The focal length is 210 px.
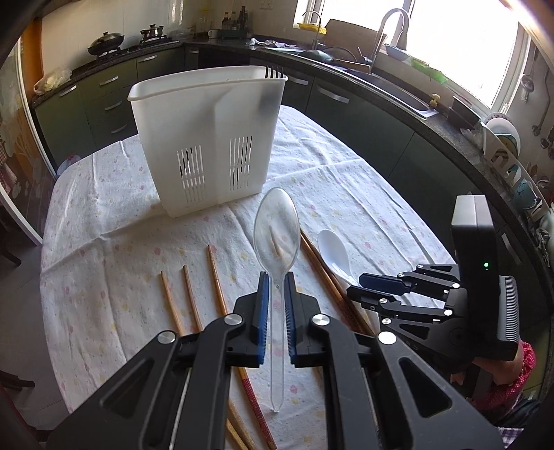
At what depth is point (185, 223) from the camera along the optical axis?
9.47 inches

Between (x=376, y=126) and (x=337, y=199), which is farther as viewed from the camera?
(x=376, y=126)

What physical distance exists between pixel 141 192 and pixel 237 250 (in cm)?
16.9

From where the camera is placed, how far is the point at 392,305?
0.502ft

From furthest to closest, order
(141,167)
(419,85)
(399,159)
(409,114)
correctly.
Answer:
(419,85) > (399,159) > (409,114) > (141,167)

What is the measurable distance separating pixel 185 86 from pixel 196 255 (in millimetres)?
169

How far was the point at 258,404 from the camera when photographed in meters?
0.142

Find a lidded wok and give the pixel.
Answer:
[105, 41]

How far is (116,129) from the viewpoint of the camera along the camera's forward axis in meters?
1.228

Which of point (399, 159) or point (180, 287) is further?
point (399, 159)

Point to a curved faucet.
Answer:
(403, 38)

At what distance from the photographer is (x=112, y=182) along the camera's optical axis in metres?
0.266

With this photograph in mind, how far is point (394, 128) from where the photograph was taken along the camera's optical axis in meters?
0.522

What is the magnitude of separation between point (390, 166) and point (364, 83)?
0.995 feet

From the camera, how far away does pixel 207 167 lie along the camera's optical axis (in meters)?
0.209

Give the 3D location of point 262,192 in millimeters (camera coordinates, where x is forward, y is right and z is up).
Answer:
(288, -18, 46)

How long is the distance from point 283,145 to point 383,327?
33.1 cm

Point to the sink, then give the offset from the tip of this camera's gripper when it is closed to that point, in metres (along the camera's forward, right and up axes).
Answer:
[398,92], offset (0.613, 0.587, 0.679)

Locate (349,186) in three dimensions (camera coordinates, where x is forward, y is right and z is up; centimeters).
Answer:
(33.0, 12.1, 6.6)

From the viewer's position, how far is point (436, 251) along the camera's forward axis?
0.913 ft
